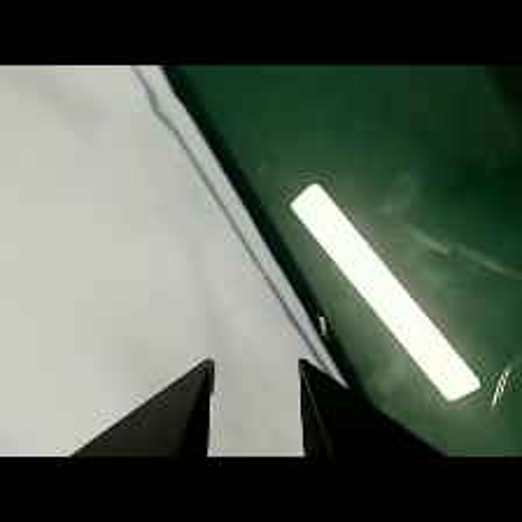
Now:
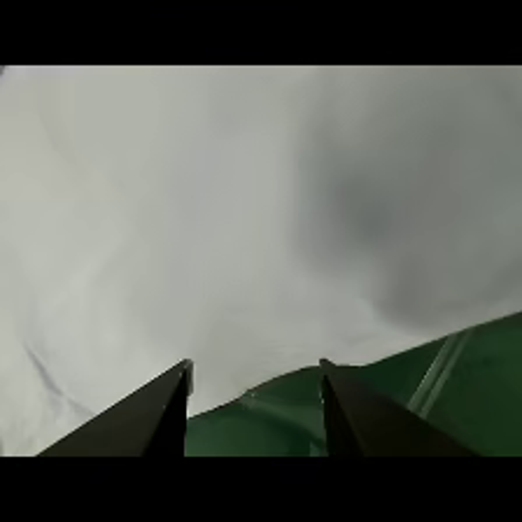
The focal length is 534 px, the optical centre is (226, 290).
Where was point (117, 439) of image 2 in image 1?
on the gripper
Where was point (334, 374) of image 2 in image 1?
on the gripper
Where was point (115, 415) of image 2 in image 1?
on the gripper
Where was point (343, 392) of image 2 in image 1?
on the gripper
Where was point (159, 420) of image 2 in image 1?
on the gripper
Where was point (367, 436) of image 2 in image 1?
on the gripper
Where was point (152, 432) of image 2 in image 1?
on the gripper
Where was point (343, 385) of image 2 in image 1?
on the gripper
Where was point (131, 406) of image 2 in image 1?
on the gripper
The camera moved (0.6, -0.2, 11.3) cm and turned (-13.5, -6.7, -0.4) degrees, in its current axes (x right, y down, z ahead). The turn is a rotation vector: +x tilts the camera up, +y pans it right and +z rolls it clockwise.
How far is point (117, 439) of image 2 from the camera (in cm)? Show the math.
Match in image 1: it moves with the camera, so can't triangulate
Depth by eye ≈ 13.5 cm
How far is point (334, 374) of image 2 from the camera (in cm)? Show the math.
Match in image 1: it moves with the camera, so can't triangulate
Depth by eye ≈ 17.9 cm
